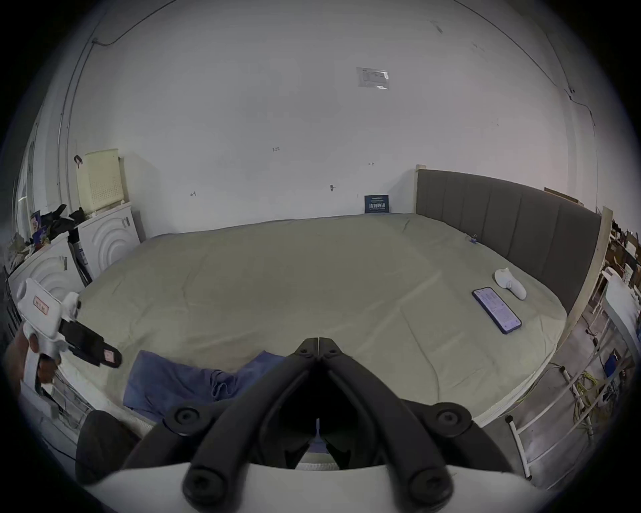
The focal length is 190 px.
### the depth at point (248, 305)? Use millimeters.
433

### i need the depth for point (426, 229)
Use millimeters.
804

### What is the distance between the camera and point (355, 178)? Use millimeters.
1155

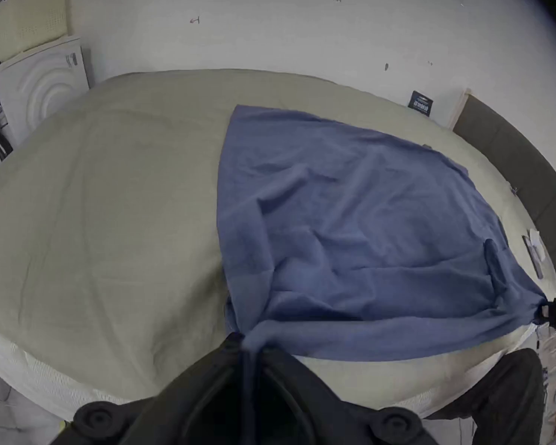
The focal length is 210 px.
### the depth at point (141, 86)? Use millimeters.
544

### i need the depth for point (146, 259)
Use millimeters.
164

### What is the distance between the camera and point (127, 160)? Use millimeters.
251

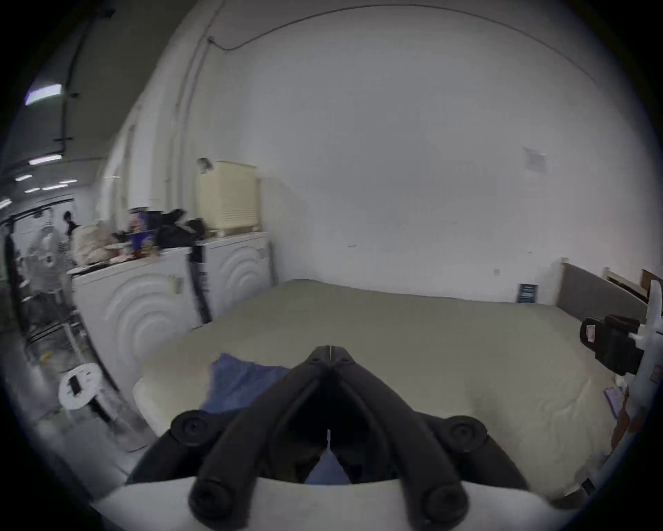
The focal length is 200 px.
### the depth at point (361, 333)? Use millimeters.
734

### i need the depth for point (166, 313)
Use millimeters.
621

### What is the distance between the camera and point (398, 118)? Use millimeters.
968

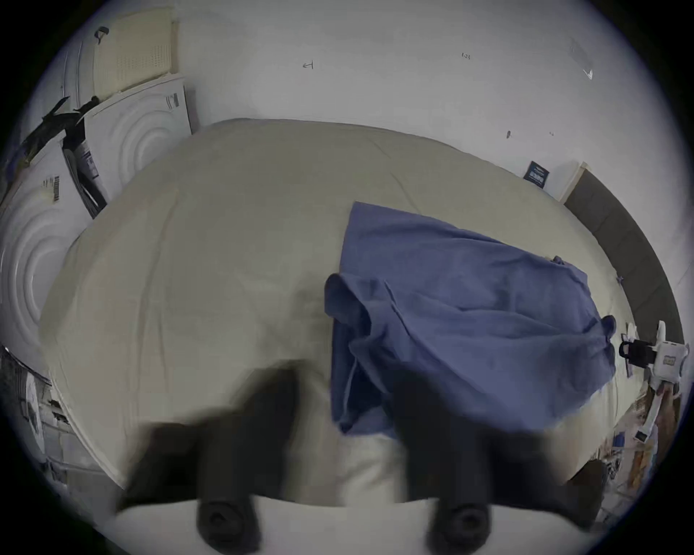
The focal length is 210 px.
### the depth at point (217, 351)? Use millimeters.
165

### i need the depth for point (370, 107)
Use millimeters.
679

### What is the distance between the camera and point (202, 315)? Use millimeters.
182

